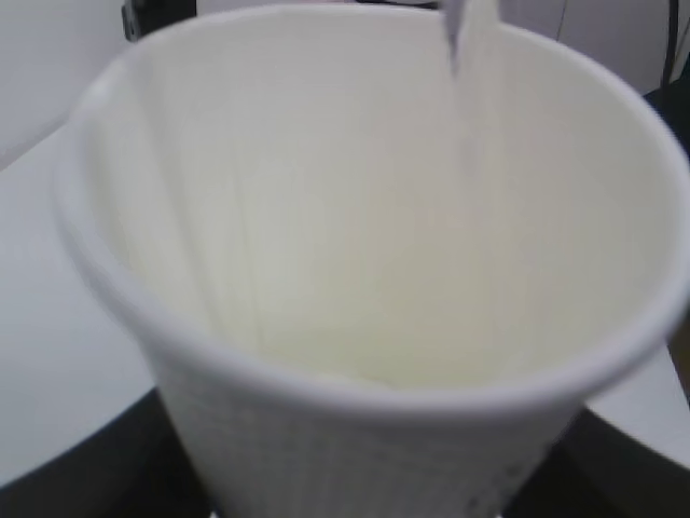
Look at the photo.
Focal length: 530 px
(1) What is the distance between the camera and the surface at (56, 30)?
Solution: It's 23.2 inches away.
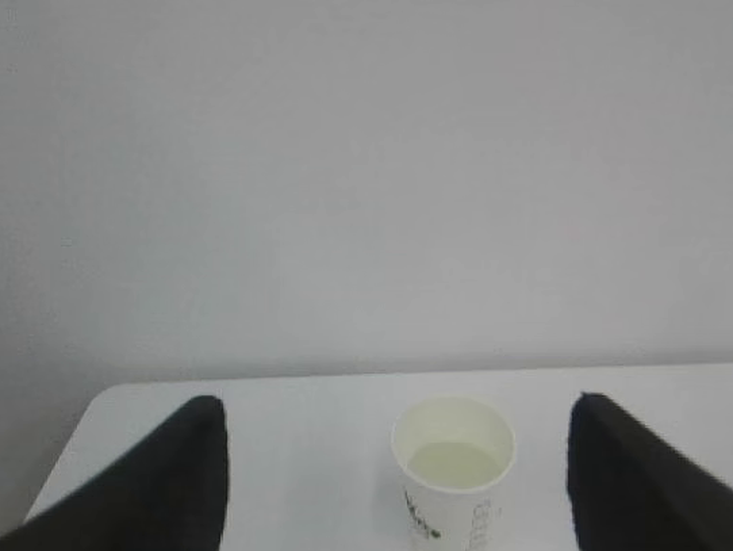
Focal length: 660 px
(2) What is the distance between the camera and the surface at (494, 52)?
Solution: It's 19.7 inches away.
